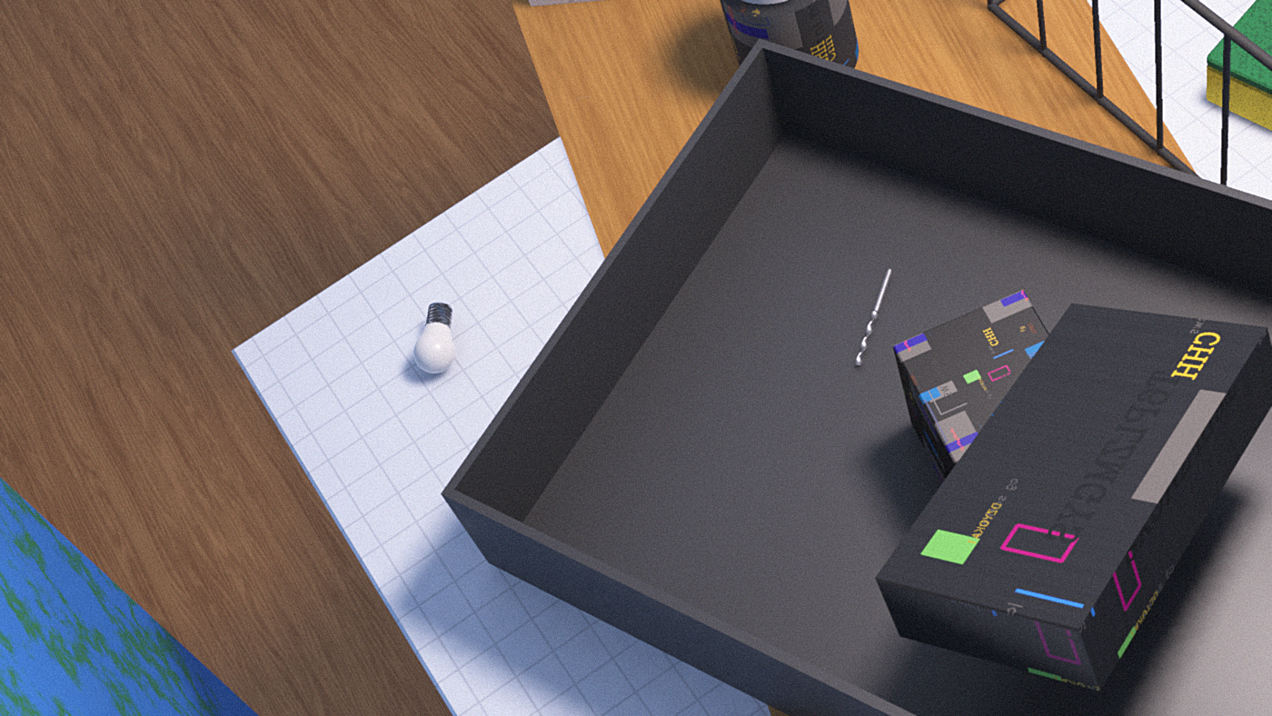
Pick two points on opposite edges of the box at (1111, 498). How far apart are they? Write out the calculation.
Real size ≈ 10.1 cm
Edges: (986, 423), (1187, 544)
Size in pixels = sqrt((1187 - 986)^2 + (544 - 423)^2) = 235 px
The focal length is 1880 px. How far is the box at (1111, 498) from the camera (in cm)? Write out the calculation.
Depth = focal length * real size / size in pixels = 1880 * 10.1 / 235 = 80.8 cm
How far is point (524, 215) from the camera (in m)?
1.069
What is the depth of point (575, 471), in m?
0.964
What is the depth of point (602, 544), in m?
0.937
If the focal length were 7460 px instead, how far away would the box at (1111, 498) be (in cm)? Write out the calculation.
Depth = focal length * real size / size in pixels = 7460 * 10.1 / 235 = 320.6 cm
